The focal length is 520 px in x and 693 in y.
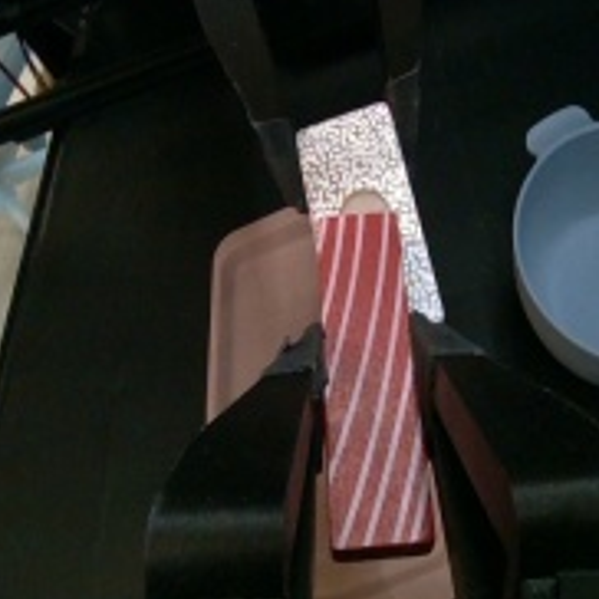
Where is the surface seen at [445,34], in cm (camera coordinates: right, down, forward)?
(13.2, -17.9, 45.1)

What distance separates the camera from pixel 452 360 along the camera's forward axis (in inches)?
4.33

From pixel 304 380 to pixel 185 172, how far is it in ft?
1.256

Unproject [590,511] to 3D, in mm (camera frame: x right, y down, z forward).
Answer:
(40, 22, 68)

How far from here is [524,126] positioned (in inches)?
14.81

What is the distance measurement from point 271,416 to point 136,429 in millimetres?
285

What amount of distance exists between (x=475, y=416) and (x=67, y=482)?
1.083 ft

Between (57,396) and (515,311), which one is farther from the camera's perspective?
(57,396)

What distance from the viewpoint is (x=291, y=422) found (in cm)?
9.4

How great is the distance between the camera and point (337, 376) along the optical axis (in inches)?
4.90

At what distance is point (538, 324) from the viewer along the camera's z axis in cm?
26.6

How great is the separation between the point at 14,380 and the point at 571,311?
0.396 meters

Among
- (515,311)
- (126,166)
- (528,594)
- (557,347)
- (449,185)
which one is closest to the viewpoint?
(528,594)

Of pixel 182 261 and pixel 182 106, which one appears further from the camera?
pixel 182 106

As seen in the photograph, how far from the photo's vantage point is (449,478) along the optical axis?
113 millimetres

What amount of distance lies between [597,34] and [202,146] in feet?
1.132

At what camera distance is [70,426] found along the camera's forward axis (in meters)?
0.374

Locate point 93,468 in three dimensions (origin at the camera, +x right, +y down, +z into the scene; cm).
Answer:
(-13.4, 8.3, 35.2)

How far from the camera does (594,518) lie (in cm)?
6.8

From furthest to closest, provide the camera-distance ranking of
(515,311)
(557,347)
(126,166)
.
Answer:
(126,166) > (515,311) > (557,347)

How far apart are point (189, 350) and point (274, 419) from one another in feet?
0.946

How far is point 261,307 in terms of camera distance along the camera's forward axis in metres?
0.368

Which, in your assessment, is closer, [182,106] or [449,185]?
[449,185]
